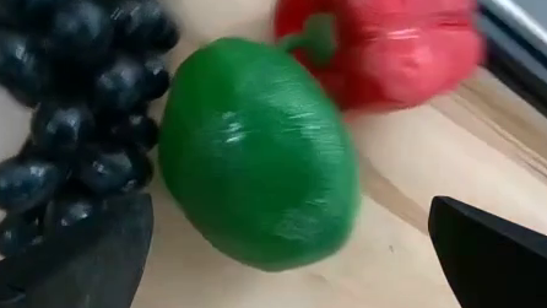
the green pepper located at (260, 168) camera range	12 centimeters.
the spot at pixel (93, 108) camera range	12 centimeters.
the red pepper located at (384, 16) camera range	15 centimeters.
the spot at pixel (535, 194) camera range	22 centimeters.
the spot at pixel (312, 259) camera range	13 centimeters.
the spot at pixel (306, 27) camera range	17 centimeters.
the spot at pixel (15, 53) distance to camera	12 centimeters.
